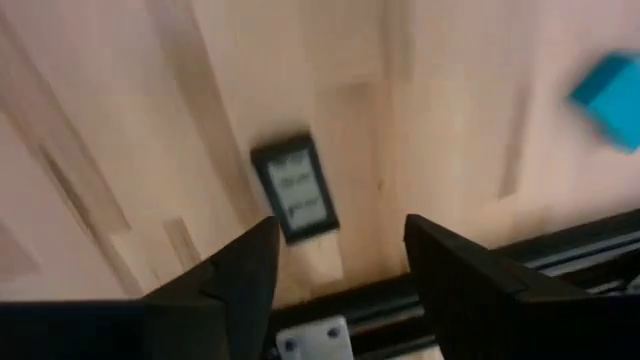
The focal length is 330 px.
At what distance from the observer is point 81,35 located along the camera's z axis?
14.6 cm

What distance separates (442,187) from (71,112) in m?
0.220

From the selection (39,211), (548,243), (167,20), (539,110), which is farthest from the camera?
(548,243)

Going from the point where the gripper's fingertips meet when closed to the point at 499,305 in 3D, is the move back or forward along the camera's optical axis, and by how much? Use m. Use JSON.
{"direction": "back", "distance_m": 0.049}

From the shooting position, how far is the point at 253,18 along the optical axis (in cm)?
15.5

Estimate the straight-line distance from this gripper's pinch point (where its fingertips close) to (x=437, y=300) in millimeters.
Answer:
35

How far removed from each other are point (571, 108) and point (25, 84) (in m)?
0.309

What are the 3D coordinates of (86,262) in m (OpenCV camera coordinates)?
(-0.143, 0.053, 0.199)

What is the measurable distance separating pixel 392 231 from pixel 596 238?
17.5cm

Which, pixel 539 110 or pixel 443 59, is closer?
pixel 443 59

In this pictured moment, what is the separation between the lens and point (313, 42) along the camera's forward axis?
165 mm

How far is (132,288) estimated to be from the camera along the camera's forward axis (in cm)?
21.4

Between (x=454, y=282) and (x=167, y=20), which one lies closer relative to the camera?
(x=454, y=282)

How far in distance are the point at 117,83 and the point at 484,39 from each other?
0.637ft

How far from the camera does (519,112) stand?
20.6 cm

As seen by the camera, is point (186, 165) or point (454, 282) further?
point (186, 165)

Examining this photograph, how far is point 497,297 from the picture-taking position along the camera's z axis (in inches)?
2.38

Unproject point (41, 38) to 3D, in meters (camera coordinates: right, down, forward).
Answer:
(-0.123, -0.061, 0.143)

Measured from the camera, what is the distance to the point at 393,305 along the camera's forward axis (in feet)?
0.809

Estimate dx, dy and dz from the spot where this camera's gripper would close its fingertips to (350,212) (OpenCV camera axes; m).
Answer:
(0.011, 0.005, 0.108)

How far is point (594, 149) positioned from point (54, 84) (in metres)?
0.334

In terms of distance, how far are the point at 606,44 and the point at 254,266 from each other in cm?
24.5

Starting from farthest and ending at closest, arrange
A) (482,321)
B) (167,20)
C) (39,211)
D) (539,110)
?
(539,110) > (39,211) > (167,20) > (482,321)

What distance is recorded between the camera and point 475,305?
0.067m

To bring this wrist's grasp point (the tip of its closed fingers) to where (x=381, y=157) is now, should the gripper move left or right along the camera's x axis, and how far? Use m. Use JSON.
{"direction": "right", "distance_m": 0.029}

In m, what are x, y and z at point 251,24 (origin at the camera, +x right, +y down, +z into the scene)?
(-0.032, -0.073, 0.156)

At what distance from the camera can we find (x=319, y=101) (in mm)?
180
